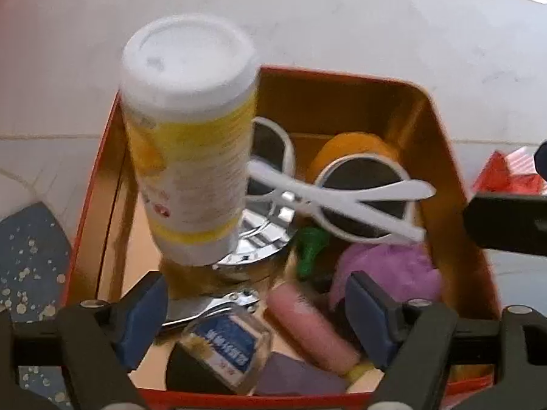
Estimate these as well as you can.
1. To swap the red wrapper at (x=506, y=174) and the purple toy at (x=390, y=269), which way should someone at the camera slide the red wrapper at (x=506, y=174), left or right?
Left
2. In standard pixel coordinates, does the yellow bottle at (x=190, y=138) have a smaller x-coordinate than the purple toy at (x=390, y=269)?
Yes
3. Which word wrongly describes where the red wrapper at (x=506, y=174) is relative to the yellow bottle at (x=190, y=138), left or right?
Left
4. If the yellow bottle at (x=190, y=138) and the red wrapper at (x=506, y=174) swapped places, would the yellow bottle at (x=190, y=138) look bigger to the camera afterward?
No
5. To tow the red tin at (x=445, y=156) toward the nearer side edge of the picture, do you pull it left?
No
